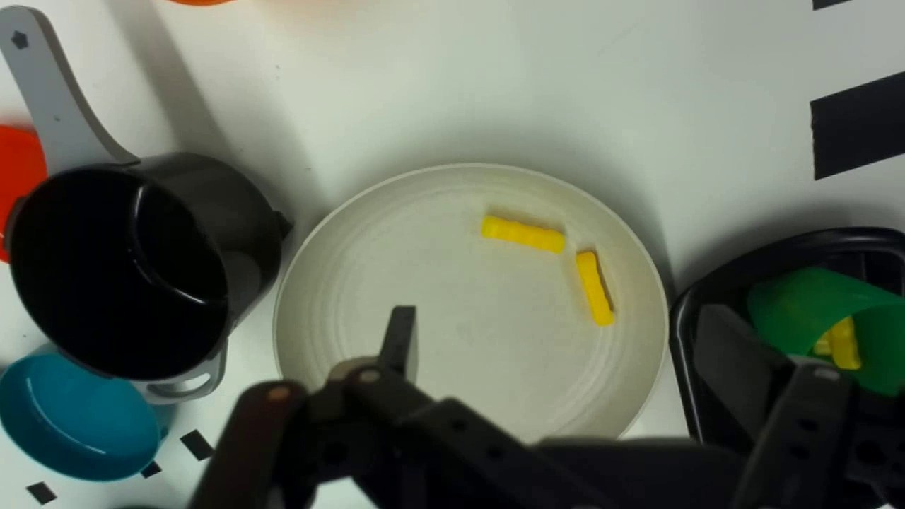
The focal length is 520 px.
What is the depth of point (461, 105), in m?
0.305
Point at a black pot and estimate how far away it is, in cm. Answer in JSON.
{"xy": [206, 186], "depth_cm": 27.1}
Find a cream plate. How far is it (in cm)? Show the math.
Position in the image: (438, 297)
Edge pixels: (299, 249), (667, 340)
Size in the image = √((667 − 299)² + (340 − 249)²) = 379 px
Actual size ≈ 23.5 cm
Depth = focal length × actual size ÷ size in the image = 520 × 23.5 ÷ 379 = 32.2 cm
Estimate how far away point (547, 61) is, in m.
0.295
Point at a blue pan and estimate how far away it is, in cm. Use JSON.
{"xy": [78, 417], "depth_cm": 39.4}
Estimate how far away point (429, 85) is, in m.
0.301
